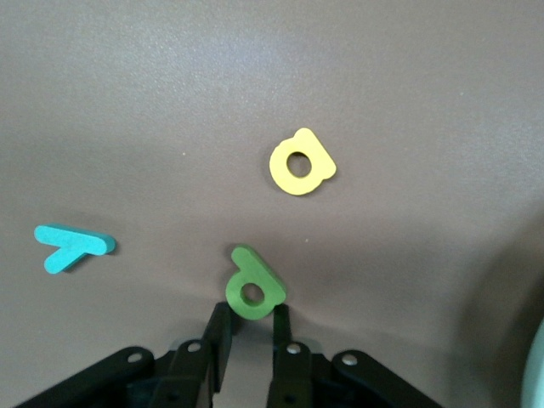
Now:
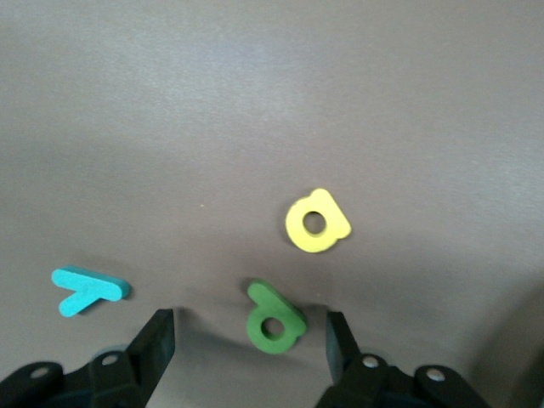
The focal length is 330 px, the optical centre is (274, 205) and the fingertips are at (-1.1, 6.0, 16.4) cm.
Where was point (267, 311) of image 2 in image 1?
[248, 276]
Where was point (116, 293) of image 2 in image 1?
[101, 247]
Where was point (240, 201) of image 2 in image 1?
[222, 146]
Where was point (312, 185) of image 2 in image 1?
[296, 127]
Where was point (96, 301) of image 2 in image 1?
[81, 256]
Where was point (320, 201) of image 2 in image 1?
[303, 140]
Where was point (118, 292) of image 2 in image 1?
[103, 246]
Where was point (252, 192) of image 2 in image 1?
[234, 137]
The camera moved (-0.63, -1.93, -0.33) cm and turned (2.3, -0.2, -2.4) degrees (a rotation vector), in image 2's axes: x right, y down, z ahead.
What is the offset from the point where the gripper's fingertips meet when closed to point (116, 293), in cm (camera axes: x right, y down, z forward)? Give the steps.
Match in image 1: (101, 247)
Lens distortion: small
Corrected for the turn = (101, 247) rotated by (-2.3, 0.2, 2.4) degrees = (100, 253)
Disparity in y = 253 − 293 = -40 px
Pixels from centre = 253 − 205 = 48 px
Depth = (focal length × move down − pixels from centre × move ahead) ÷ disparity = (330 × (-1.93) − 48 × (-0.33)) ÷ (-40) = (-636.9 − (-15.84)) ÷ (-40) = -621.06 ÷ (-40) = 15.5 cm
Right of the camera = (x − centre x) × depth ÷ focal length = (116 − 274) × 15.5 ÷ 330 = -7.4 cm
Down from the camera = (y − centre y) × depth ÷ focal length = (293 − 205) × 15.5 ÷ 330 = 4.1 cm
From the fingertips = (right, down, depth) − fingertips = (-7.4, 4.1, 15.5) − (-1.1, 6.0, 16.4) = (-6.3, -1.9, -0.9) cm
Between the fingers? no
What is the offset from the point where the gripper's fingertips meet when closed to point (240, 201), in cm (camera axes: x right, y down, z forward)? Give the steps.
Match in image 1: (222, 146)
Lens distortion: small
Corrected for the turn = (222, 146) rotated by (-2.3, 0.2, 2.4) degrees = (226, 158)
Disparity in y = 158 − 201 = -43 px
Pixels from centre = 158 − 205 = -47 px
Depth = (focal length × move down − pixels from centre × move ahead) ÷ disparity = (330 × (-1.93) − (-47) × (-0.33)) ÷ (-43) = (-636.9 − 15.51) ÷ (-43) = -652.41 ÷ (-43) = 15.2 cm
Right of the camera = (x − centre x) × depth ÷ focal length = (240 − 274) × 15.2 ÷ 330 = -1.6 cm
Down from the camera = (y − centre y) × depth ÷ focal length = (201 − 205) × 15.2 ÷ 330 = -0.2 cm
From the fingertips = (right, down, depth) − fingertips = (-1.6, -0.2, 15.2) − (-1.1, 6.0, 16.4) = (-0.5, -6.2, -1.2) cm
Between the fingers? no
